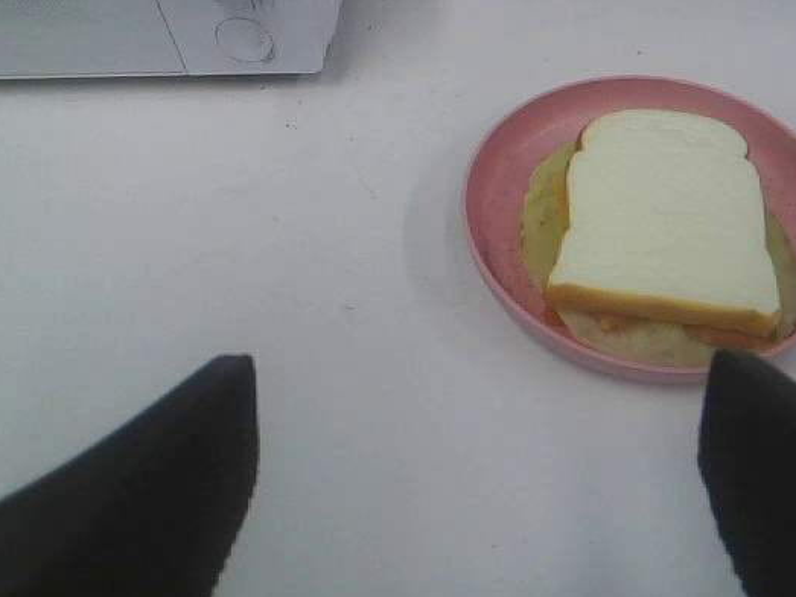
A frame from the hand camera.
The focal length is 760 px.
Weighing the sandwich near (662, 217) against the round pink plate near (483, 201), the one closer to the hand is the sandwich.
